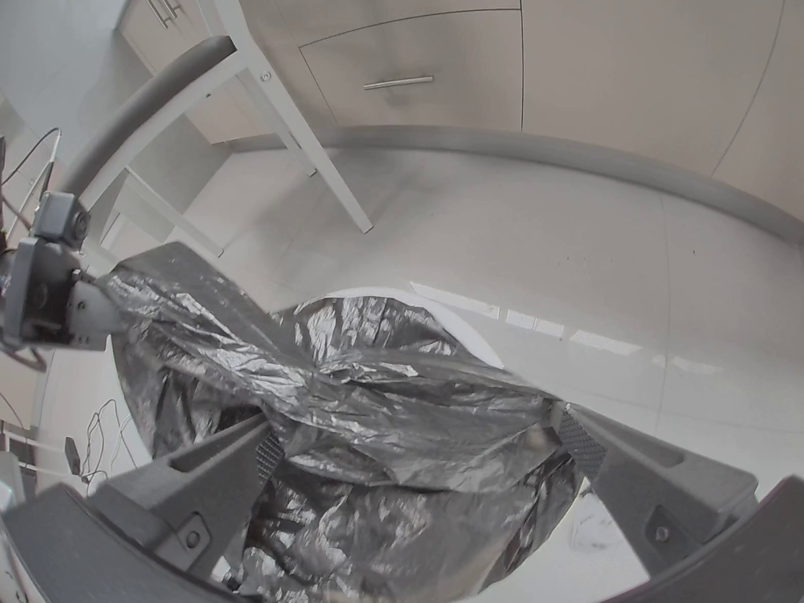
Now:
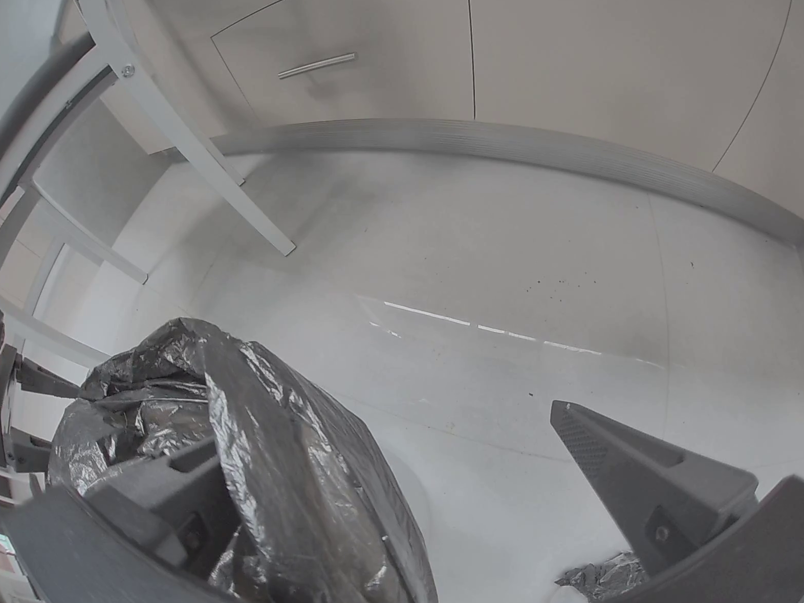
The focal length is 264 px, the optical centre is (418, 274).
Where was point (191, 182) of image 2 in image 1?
[254, 170]
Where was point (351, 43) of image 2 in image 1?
[428, 67]
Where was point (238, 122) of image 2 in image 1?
[313, 120]
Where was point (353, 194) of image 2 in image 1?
[419, 186]
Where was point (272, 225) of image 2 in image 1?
[358, 207]
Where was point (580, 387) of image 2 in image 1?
[598, 336]
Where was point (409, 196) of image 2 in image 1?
[466, 189]
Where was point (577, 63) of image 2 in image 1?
[600, 94]
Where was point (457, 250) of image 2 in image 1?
[505, 232]
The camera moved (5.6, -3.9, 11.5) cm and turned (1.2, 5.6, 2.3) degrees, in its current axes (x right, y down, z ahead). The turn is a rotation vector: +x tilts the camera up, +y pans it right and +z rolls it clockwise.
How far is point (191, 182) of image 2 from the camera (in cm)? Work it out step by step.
Same point in image 1: (254, 170)
Lens distortion: too large to triangulate
Depth by eye ≈ 66.0 cm
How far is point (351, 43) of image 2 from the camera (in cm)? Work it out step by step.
Same point in image 1: (428, 67)
Lens distortion: too large to triangulate
Depth by eye ≈ 28.4 cm
